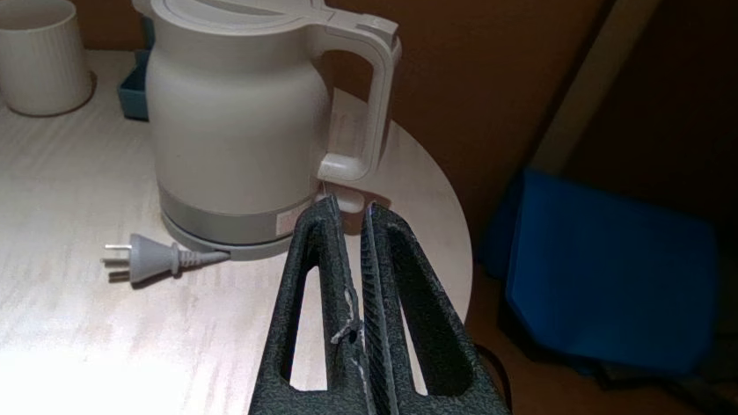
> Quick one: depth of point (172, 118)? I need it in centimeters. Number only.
37.5
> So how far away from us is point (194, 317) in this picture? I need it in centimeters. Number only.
39.4
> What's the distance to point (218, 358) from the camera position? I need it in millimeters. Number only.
370
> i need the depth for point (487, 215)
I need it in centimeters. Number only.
97.5
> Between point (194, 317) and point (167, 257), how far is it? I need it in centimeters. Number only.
5.1
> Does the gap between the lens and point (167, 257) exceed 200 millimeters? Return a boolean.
True
